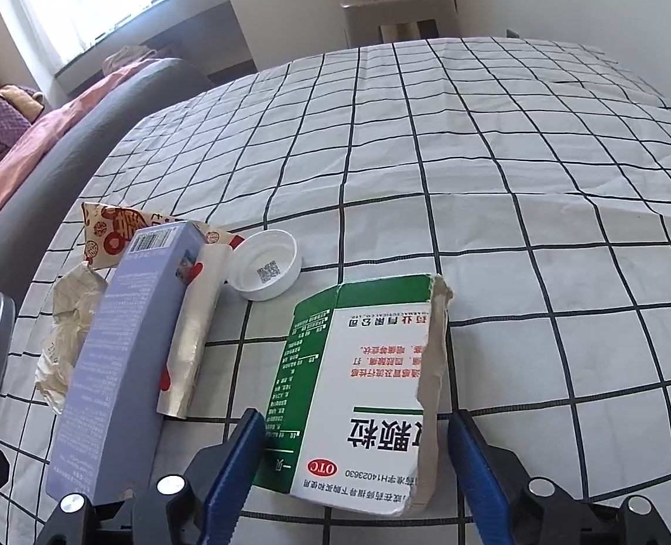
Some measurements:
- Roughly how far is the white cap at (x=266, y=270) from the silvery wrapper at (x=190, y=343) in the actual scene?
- about 5.8 centimeters
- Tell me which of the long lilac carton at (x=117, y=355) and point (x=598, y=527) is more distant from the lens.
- the long lilac carton at (x=117, y=355)
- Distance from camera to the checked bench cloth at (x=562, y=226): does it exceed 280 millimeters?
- no
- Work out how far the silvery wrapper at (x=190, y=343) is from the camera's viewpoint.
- about 15.0 centimeters
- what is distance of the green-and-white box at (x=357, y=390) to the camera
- about 9.9 centimeters
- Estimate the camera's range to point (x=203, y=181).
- about 28.1 centimeters
